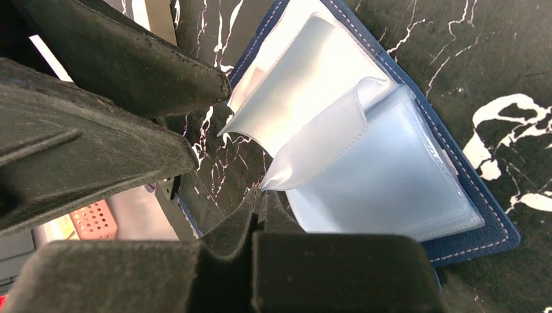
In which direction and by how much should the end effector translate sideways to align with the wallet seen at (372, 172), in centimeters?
5.4 centimeters right.

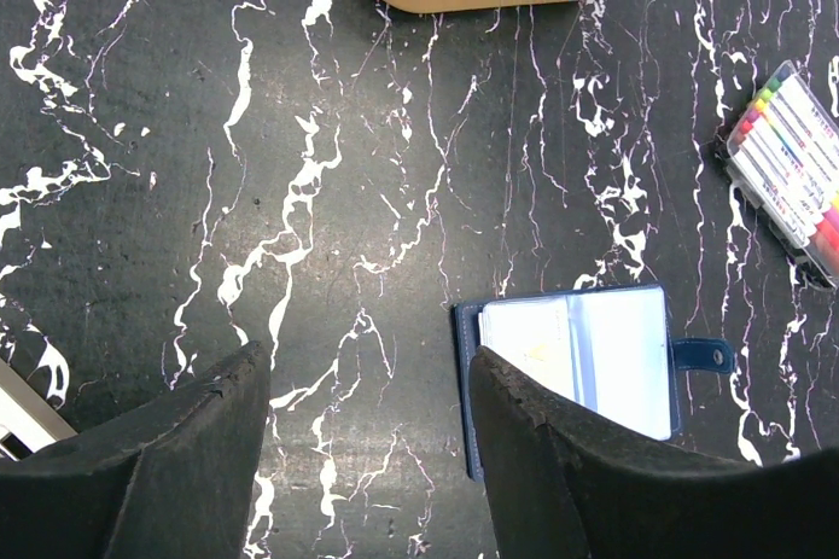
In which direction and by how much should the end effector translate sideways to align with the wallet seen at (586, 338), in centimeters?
13.1 centimeters right.

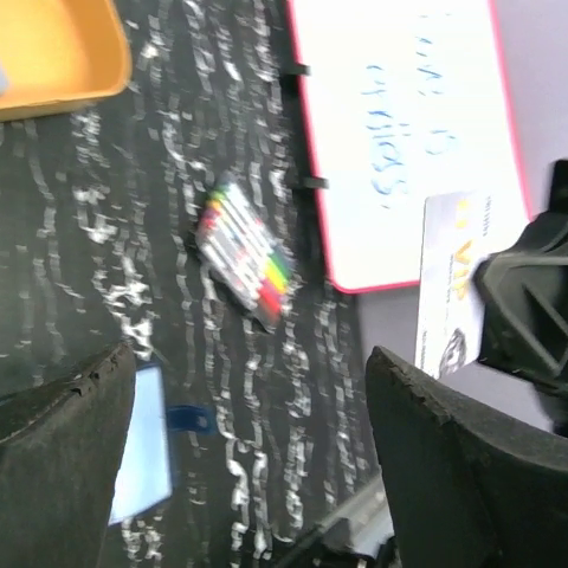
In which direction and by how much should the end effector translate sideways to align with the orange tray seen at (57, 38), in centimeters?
13.8 centimeters left.

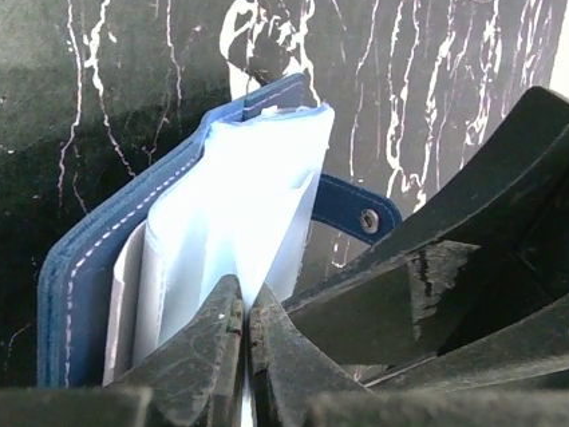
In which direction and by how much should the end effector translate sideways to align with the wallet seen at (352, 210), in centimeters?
3.9 centimeters right.

